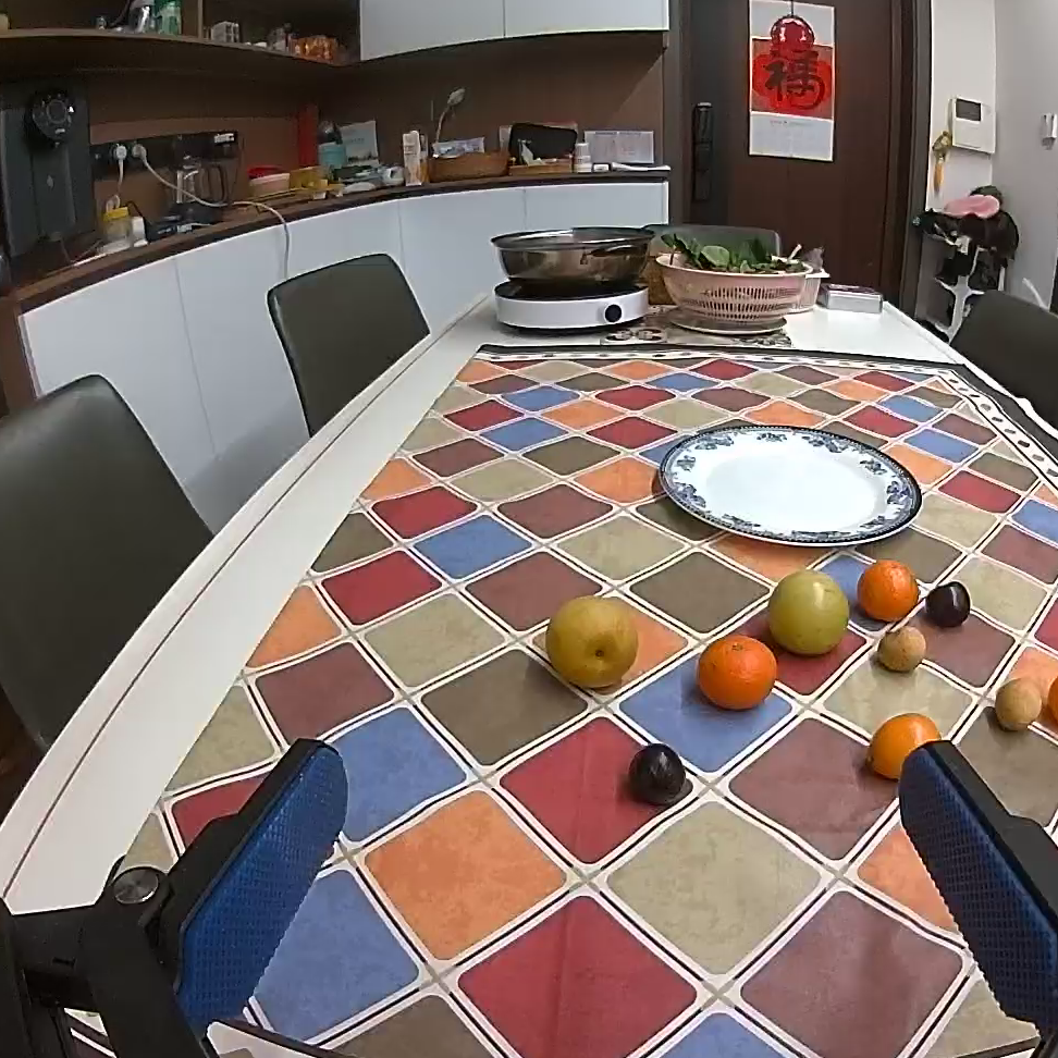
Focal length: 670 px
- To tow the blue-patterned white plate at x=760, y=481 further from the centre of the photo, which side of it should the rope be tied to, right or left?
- right
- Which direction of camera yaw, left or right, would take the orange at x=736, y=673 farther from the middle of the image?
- left
